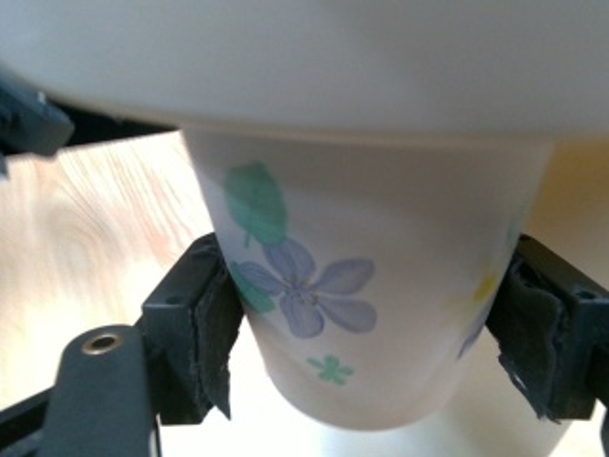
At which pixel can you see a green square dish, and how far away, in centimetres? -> green square dish not found
Where along the depth axis is the paper cup located at (x=353, y=286), counting from the camera? -> 5.8 centimeters
